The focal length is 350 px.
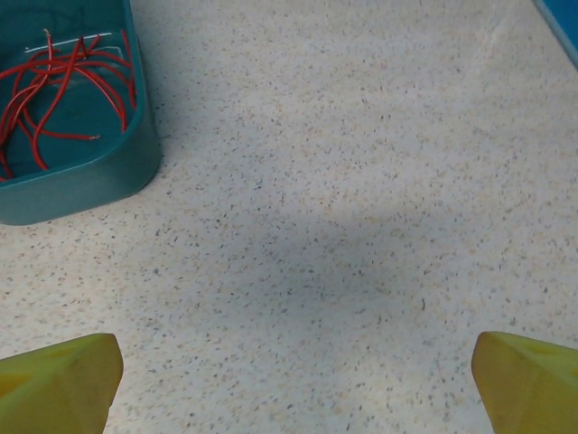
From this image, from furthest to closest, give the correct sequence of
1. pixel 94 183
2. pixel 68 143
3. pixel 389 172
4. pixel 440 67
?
pixel 440 67
pixel 68 143
pixel 389 172
pixel 94 183

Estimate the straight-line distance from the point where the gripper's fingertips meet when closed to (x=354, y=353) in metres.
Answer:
0.150

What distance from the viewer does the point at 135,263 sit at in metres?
0.262

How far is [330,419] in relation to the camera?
8.34 inches

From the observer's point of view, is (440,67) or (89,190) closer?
(89,190)

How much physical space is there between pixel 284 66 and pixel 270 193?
0.493 ft

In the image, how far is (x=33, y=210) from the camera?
0.829ft

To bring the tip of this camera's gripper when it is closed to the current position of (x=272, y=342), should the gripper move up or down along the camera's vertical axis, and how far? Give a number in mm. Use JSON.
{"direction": "down", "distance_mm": 46}

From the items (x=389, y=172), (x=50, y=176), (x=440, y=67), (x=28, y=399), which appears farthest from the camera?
(x=440, y=67)

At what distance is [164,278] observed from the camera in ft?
0.842

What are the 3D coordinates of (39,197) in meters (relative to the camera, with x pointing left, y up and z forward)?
(0.172, 0.016, 0.240)

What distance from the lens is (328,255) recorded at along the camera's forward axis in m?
0.260

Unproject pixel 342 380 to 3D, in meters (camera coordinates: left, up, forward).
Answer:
(-0.033, -0.100, 0.222)

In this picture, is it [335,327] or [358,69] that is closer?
[335,327]

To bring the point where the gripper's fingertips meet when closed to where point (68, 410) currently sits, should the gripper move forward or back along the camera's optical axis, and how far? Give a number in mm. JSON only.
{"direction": "back", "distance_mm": 19}

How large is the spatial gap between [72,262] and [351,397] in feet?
0.727

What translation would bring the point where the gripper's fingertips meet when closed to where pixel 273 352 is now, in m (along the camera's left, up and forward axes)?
(0.013, -0.051, 0.138)

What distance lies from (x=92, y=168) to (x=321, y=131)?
185mm

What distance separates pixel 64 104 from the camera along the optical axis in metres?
0.336

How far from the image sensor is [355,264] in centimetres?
25.7

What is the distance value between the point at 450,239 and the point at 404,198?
0.152 ft

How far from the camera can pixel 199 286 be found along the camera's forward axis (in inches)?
9.96

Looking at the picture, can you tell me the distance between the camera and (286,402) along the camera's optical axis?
0.217 m

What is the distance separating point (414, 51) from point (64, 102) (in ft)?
1.152

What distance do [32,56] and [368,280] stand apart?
0.395 metres

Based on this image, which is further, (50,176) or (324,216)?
(324,216)

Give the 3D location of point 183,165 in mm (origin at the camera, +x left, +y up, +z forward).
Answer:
(91, 47, 303)
